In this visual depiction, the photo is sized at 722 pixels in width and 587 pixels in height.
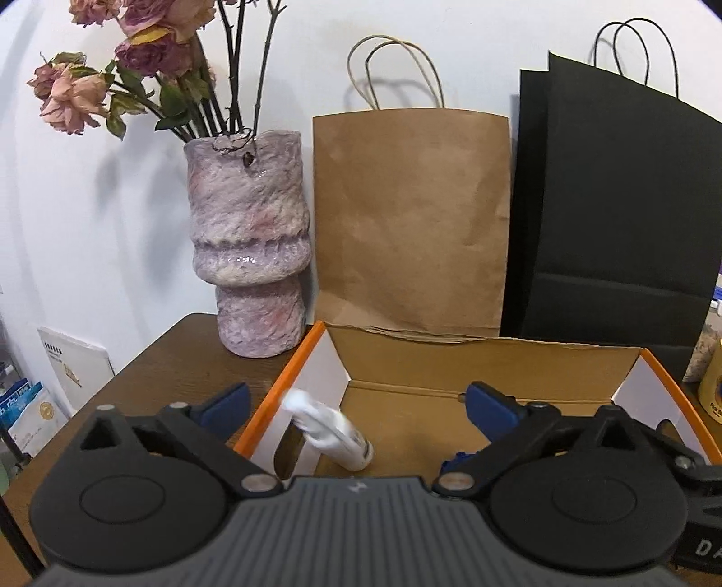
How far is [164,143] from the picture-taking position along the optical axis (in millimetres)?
404

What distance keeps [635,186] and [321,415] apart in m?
0.329

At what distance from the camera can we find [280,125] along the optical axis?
365 millimetres

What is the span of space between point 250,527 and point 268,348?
33.4 cm

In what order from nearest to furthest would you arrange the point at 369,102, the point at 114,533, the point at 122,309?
the point at 114,533 → the point at 369,102 → the point at 122,309

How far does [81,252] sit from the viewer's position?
0.525 meters

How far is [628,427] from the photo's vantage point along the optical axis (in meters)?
0.070

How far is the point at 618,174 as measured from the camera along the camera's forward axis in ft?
0.712

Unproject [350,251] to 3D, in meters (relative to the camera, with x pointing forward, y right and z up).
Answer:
(0.355, -0.009, 0.053)

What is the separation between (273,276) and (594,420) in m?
0.294

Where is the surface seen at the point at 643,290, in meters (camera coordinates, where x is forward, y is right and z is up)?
(0.247, 0.285, 0.012)

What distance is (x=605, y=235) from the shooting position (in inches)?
9.48

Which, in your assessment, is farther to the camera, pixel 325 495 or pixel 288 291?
pixel 288 291

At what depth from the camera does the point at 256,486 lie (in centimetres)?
5.8

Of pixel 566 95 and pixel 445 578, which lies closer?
pixel 445 578

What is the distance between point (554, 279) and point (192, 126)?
0.388 m

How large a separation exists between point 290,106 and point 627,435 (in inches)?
16.81

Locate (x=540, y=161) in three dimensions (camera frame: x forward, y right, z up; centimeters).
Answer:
(24.8, 16.0, 12.3)

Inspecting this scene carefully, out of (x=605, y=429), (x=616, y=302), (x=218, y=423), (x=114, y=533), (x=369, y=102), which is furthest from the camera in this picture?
(x=369, y=102)

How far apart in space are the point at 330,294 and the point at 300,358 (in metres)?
0.147

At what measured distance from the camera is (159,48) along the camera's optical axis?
0.166 meters

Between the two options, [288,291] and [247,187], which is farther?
[288,291]

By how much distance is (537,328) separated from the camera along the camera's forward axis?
0.286 m
